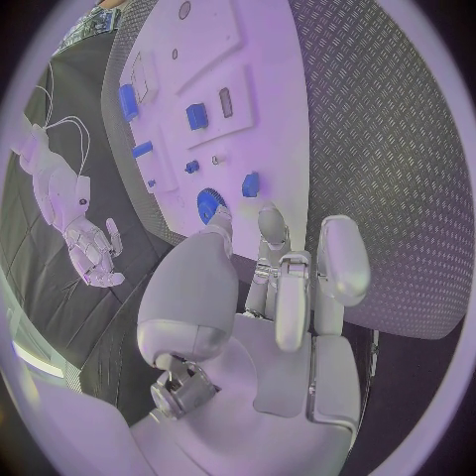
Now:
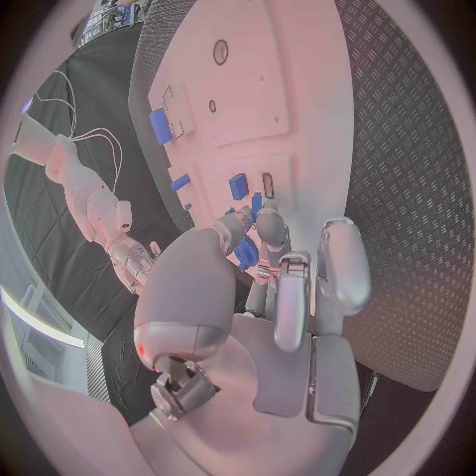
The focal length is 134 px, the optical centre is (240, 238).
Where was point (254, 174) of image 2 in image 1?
[211, 98]
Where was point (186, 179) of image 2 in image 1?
[149, 146]
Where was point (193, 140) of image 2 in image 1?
[157, 101]
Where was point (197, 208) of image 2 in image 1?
[161, 181]
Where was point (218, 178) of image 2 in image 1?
[179, 129]
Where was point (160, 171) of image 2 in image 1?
[127, 162]
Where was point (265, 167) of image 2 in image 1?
[221, 84]
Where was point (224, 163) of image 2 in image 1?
[184, 106]
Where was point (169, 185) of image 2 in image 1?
[136, 176]
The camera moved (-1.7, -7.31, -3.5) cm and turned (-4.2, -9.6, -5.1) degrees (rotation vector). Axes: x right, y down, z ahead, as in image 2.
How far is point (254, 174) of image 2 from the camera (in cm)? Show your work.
Same point in image 1: (211, 98)
Lens distortion: too large to triangulate
Depth by eye ≈ 14.1 cm
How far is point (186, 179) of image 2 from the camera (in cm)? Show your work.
Same point in image 1: (149, 146)
Lens distortion: too large to triangulate
Depth by eye ≈ 24.1 cm
